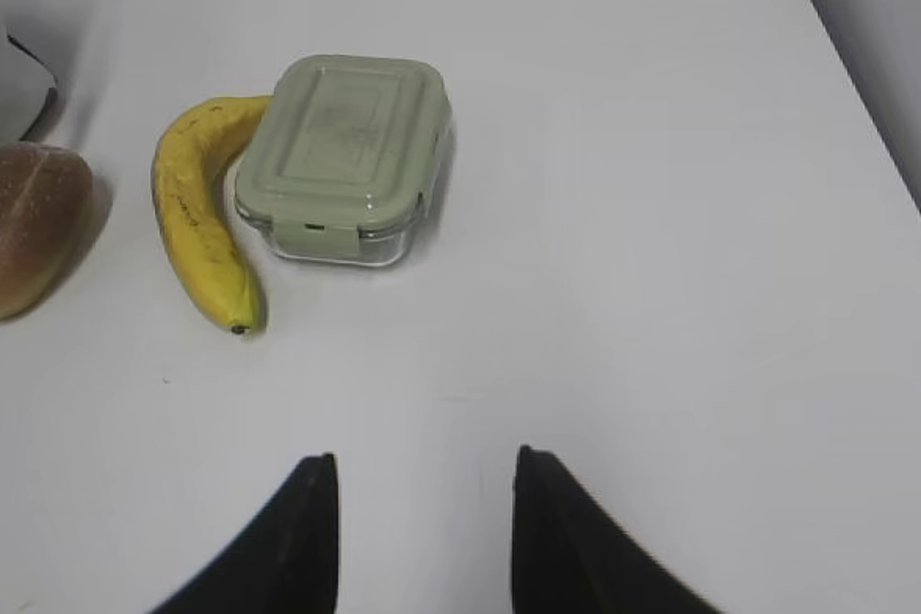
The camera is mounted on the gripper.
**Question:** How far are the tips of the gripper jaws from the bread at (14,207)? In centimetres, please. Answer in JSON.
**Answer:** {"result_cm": 36.5}

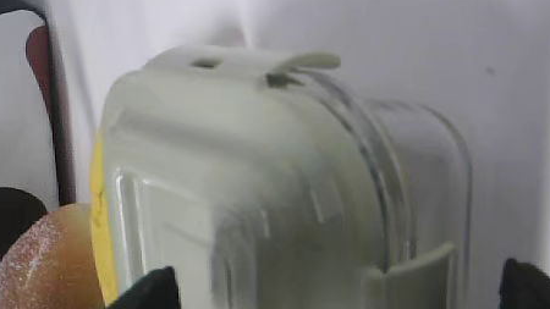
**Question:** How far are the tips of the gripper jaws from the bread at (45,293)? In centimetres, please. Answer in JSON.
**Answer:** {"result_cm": 20.5}

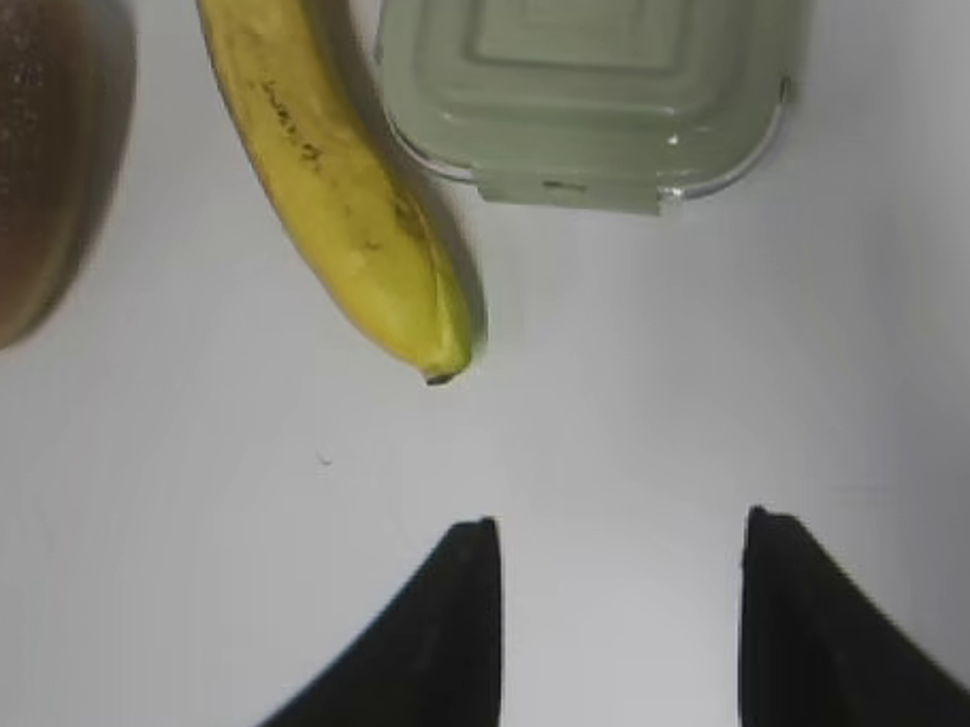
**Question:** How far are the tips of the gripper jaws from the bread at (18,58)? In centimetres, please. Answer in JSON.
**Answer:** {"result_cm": 24.4}

